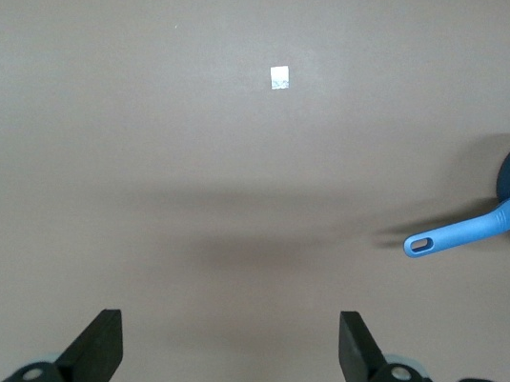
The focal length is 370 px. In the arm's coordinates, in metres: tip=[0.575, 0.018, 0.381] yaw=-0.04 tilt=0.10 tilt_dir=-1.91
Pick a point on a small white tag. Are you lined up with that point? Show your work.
Small white tag: pixel (279, 79)
Going straight down, the gripper lands at: (256, 173)
Error right in the picture ≈ 0.036 m
Error up in the picture ≈ 0.134 m
Picture right, in the arm's axes = (cos(yaw), sin(yaw)) = (cos(-0.04), sin(-0.04)) = (0.999, -0.040)
Picture up, in the arm's axes = (-sin(yaw), cos(yaw)) = (0.040, 0.999)
Move = error right × picture right + error up × picture up = 0.036 × (0.999, -0.040) + 0.134 × (0.040, 0.999) = (0.041, 0.132) m
Target = tip + move = (0.575, 0.018) + (0.041, 0.132) = (0.616, 0.150) m
Length of the move = √(0.041² + 0.132²) = 0.138 m
Lined up (within 0.02 m)? 0.138 ≥ 0.02, so no
